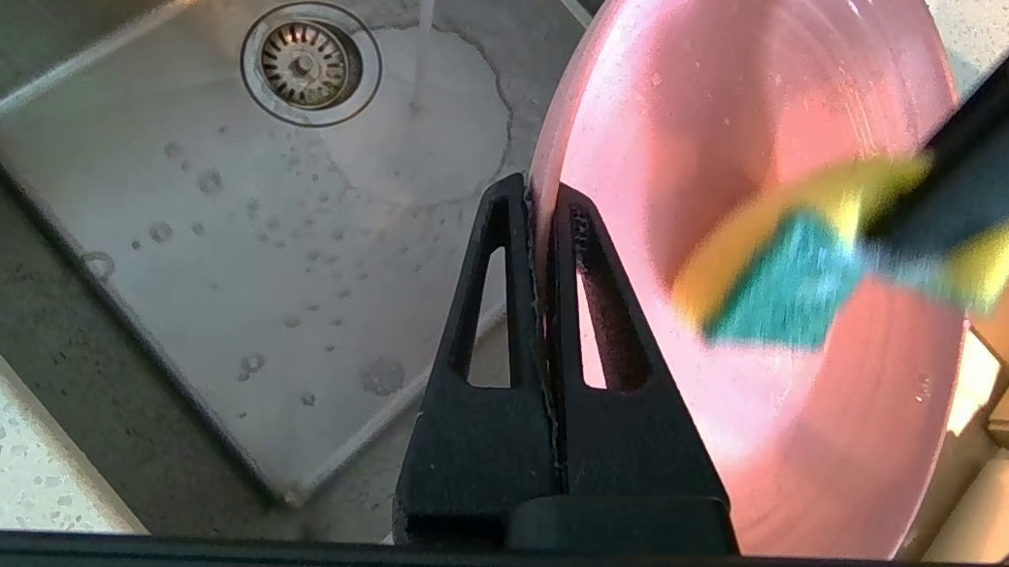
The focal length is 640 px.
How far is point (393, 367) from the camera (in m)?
0.492
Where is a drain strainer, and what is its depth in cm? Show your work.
Location: (309, 47)
Edges: (242, 64), (379, 64)
Apparent size = 379 - 242 = 137 px
True size ~ 11.5 cm
Depth = focal length * true size / apparent size = 640 * 11.5 / 137 = 53.7 cm
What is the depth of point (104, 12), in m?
0.492
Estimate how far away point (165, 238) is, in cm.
48.6
